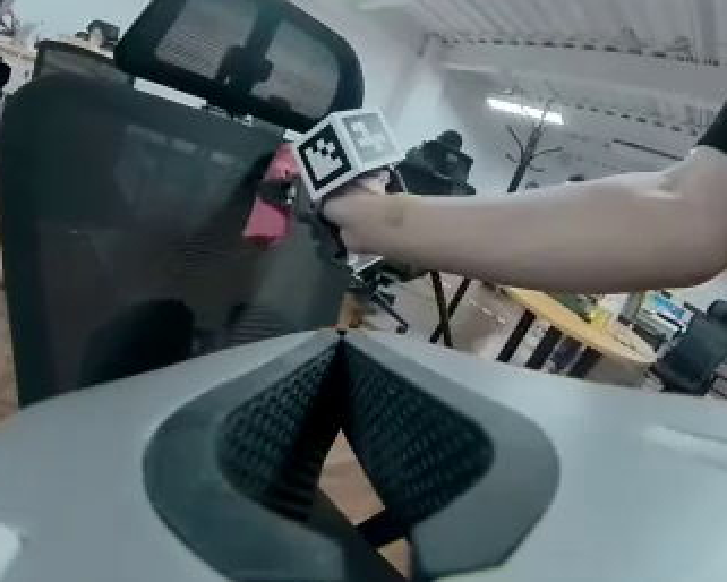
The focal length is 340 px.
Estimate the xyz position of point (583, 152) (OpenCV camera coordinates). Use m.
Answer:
(3.238, -1.768, 4.238)

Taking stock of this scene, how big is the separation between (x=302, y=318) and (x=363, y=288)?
76.38 inches

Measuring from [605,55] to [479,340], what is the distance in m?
2.941

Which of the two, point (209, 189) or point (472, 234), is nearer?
point (472, 234)

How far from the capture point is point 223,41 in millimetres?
313

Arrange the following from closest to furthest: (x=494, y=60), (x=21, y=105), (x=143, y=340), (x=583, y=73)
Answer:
1. (x=21, y=105)
2. (x=143, y=340)
3. (x=583, y=73)
4. (x=494, y=60)

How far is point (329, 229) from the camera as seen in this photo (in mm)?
351

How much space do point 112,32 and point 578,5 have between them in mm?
4339

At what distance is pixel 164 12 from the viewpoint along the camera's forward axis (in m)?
0.237

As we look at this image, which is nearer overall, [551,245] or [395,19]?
[551,245]

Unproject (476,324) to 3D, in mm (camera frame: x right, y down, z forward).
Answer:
(983, 323, 3060)

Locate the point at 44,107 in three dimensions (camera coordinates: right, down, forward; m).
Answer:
(-0.314, -0.151, 0.218)

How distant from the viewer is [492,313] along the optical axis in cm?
340.2

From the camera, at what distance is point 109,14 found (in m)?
2.009

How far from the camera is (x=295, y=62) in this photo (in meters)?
0.386

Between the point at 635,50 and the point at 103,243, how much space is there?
3.951 m

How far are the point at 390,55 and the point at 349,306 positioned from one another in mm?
3399

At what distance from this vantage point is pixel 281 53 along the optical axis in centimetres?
37.0

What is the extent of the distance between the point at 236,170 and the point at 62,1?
12.417 feet

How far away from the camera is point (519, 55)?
3097 mm

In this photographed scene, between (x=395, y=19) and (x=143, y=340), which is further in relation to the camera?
(x=395, y=19)

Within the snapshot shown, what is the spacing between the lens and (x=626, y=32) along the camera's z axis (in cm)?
198.4

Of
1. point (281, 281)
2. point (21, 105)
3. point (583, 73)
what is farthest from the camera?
point (583, 73)
